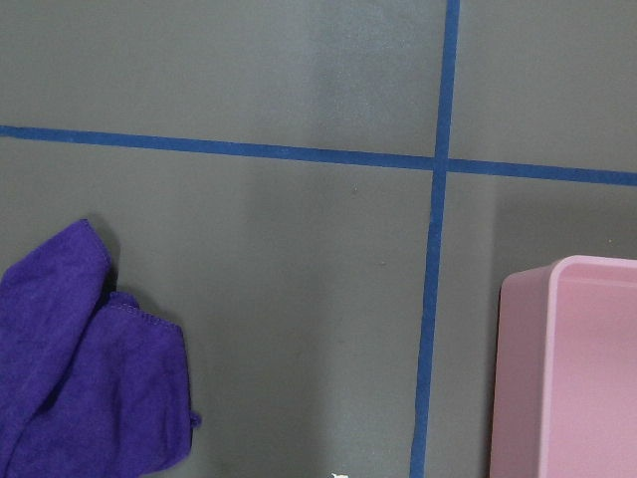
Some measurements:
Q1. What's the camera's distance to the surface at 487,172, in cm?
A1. 34.3 cm

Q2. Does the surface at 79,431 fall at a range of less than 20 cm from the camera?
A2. no

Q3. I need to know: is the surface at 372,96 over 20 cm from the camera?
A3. yes

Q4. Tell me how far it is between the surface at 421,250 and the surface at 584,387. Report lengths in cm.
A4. 15.0 cm

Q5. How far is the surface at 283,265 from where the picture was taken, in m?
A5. 0.348 m

